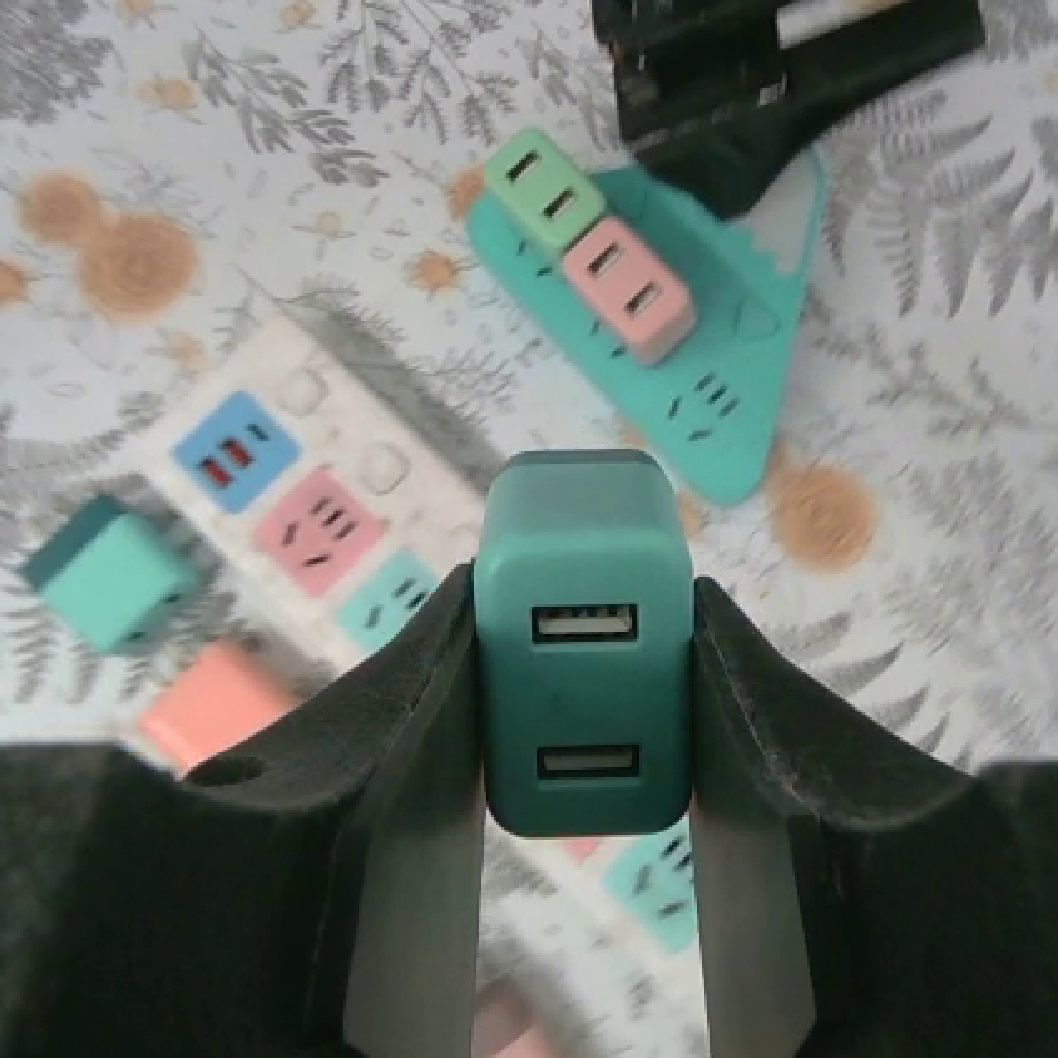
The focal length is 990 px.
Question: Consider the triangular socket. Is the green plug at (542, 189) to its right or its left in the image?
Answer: left

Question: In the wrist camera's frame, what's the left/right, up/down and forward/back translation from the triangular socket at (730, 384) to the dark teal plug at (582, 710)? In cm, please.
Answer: left: 4.8, then down: 5.9, then back: 23.9

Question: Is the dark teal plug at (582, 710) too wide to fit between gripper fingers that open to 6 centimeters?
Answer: No.

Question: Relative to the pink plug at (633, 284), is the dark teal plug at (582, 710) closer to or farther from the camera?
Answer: closer

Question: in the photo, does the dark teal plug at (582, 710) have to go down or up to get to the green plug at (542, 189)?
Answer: up

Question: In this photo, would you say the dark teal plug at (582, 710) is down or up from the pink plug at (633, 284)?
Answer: down

